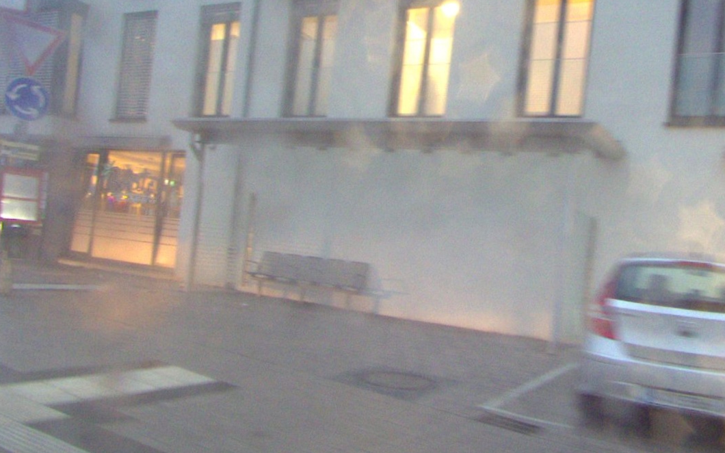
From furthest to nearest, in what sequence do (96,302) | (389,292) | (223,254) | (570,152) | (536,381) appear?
1. (223,254)
2. (389,292)
3. (96,302)
4. (570,152)
5. (536,381)

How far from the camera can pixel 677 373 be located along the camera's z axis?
4848 mm

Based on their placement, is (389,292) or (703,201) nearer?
(703,201)

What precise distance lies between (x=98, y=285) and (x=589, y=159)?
335 inches

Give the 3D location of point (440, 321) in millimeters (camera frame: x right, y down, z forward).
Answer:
(1347, 1572, 11508)

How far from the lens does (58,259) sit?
56.7ft

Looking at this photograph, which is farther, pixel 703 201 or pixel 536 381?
pixel 703 201

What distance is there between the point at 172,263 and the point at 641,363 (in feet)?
39.2

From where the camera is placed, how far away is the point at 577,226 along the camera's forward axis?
10.3 metres

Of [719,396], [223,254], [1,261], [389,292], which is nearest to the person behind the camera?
[719,396]

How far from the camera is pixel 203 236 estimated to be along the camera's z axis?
579 inches

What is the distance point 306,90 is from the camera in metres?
13.9

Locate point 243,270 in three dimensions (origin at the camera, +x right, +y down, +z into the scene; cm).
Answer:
(-232, 85, 1379)

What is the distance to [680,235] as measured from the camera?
946 cm

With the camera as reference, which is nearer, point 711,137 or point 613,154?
point 711,137

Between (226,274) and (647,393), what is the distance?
34.9 ft

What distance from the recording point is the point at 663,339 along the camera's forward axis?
16.4 feet

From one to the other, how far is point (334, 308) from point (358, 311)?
0.49m

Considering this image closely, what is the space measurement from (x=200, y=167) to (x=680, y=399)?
976cm

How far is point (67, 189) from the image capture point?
1736 centimetres

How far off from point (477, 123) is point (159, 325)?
4.83m

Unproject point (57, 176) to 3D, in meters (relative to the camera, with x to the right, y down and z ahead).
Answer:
(-7.40, -1.16, 17.61)

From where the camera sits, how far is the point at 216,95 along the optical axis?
50.0ft
